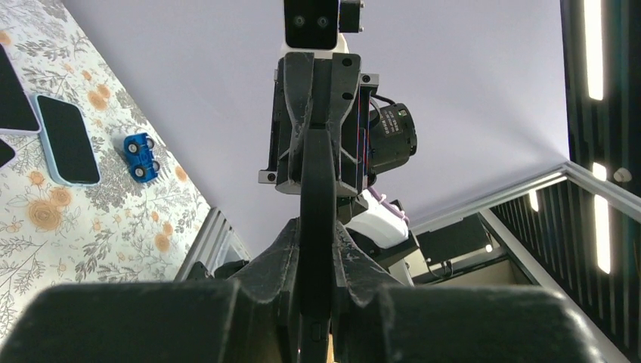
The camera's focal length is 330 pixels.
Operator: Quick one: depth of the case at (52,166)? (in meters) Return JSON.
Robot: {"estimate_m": 0.475}
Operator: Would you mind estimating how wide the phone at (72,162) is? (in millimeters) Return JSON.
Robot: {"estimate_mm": 74}
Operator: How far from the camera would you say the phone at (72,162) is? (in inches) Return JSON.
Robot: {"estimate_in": 19.9}
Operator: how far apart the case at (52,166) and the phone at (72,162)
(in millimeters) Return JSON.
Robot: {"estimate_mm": 32}
